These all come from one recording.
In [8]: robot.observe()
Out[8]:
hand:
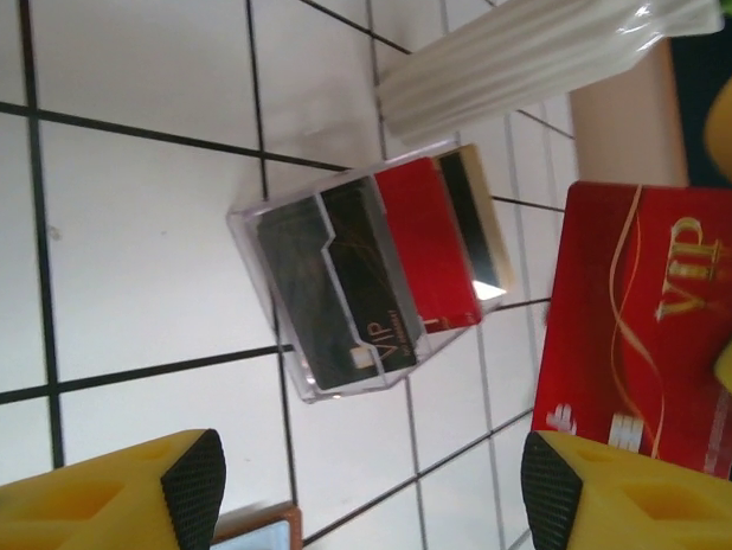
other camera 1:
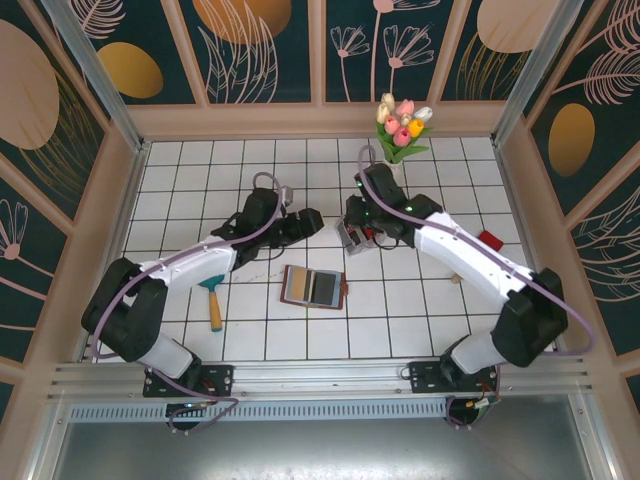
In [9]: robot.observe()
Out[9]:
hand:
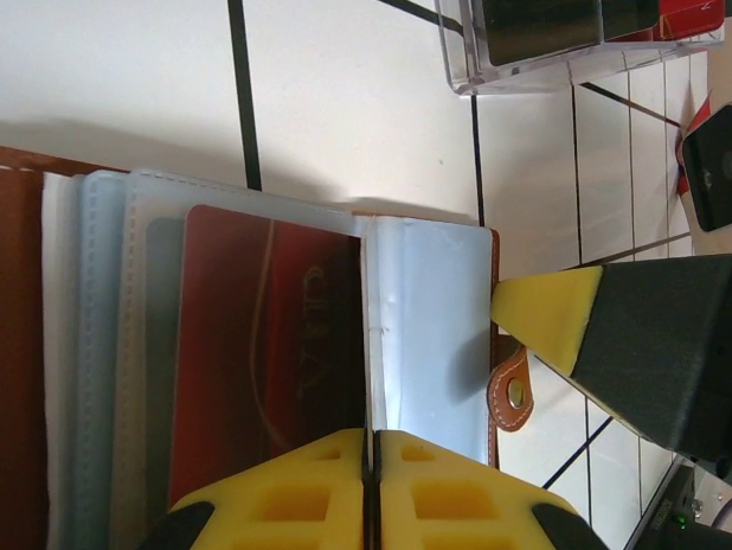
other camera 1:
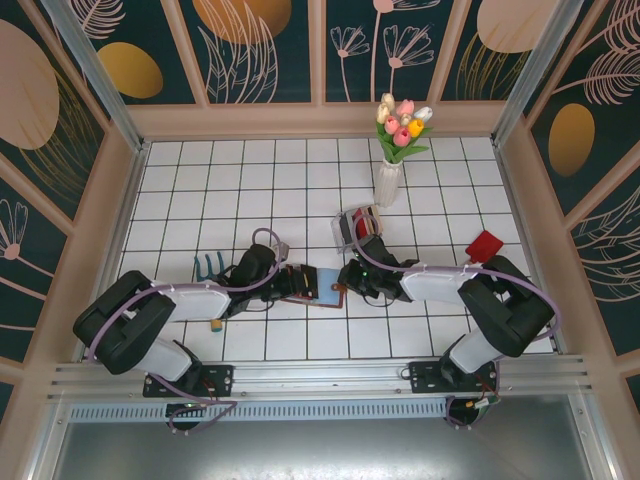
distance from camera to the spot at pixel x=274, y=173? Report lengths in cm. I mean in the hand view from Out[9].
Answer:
about 11.4 cm
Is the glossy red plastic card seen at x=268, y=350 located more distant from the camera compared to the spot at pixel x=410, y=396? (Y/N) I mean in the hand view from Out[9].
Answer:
N
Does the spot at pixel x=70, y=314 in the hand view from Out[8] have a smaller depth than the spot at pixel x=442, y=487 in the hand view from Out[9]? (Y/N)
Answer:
N
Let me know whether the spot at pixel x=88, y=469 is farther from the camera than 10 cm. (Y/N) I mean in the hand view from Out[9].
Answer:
N
